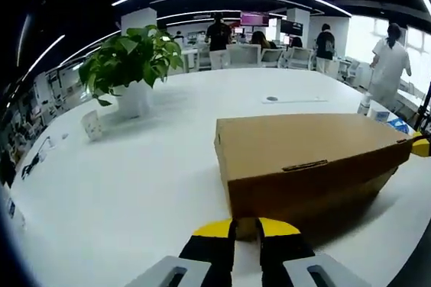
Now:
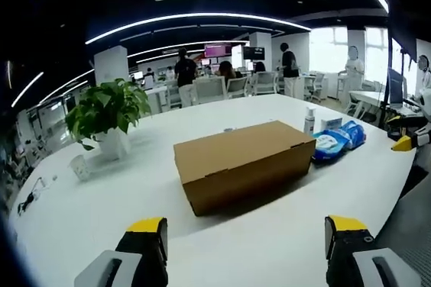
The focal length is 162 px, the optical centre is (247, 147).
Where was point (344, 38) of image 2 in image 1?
[384, 31]
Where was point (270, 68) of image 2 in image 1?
[306, 45]
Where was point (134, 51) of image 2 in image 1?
[165, 14]
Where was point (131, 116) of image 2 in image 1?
[159, 68]
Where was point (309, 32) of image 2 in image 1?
[349, 18]
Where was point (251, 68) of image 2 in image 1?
[286, 42]
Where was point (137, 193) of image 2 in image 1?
[158, 160]
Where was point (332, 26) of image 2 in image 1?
[374, 17]
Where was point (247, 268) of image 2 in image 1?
hidden
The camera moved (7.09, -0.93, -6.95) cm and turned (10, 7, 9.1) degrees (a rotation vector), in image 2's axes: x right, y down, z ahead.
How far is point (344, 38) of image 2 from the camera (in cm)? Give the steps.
Same point in image 1: (384, 31)
Lens distortion: too large to triangulate
Depth ≈ 359.0 cm
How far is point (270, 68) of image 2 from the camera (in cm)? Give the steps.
Same point in image 1: (306, 45)
Lens distortion: too large to triangulate
Depth ≈ 627.6 cm
